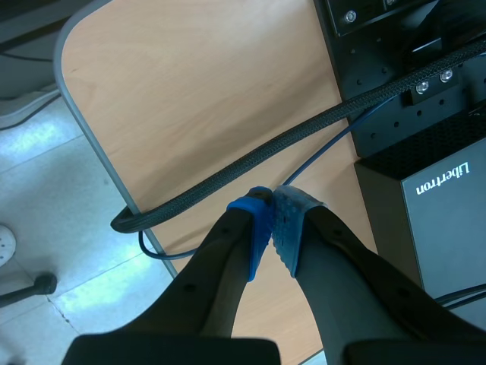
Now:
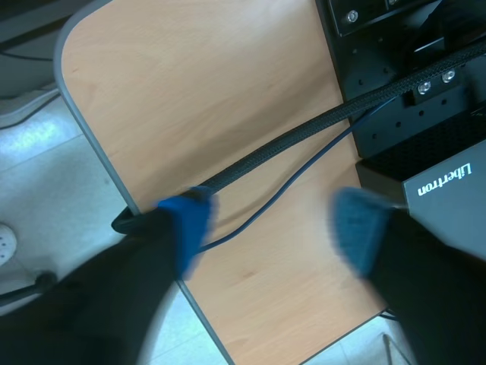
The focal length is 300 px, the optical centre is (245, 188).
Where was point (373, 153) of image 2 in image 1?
[372, 153]
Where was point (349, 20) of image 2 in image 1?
[348, 20]
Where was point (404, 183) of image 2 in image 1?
[402, 182]
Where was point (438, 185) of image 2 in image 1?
[436, 184]
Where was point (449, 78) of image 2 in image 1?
[447, 78]
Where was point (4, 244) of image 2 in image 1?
[3, 245]
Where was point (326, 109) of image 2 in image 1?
[325, 108]
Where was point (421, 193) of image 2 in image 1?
[419, 192]
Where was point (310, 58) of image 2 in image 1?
[308, 58]
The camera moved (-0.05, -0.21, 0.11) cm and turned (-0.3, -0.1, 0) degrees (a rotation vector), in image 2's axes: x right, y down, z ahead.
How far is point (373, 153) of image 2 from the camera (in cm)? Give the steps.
In image 1: (372, 153)
Lens distortion: small
With the camera's turn undone = (372, 153) rotated by (0.3, 0.1, 0) degrees = (373, 151)
Shift in y = 151 - 153 = -2 px, too small to triangulate
Depth by eye: about 32.8 cm
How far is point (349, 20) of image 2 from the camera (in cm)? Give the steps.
In image 1: (348, 20)
Lens distortion: small
With the camera's turn undone = (348, 20) rotated by (0.3, 0.1, 0) degrees = (349, 18)
Shift in y = 18 - 20 = -2 px, too small to triangulate
Depth by eye: about 26.9 cm
